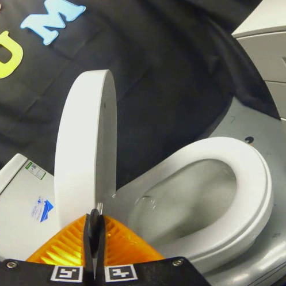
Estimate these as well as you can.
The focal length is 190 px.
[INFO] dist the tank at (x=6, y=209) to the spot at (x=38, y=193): 0.109 meters
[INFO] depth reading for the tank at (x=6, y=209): 0.306 meters
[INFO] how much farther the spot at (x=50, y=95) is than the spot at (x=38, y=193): 0.520 meters
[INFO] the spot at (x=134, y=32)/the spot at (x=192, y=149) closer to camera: The spot at (x=192, y=149)
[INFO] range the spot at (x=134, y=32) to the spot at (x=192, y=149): 0.888 meters
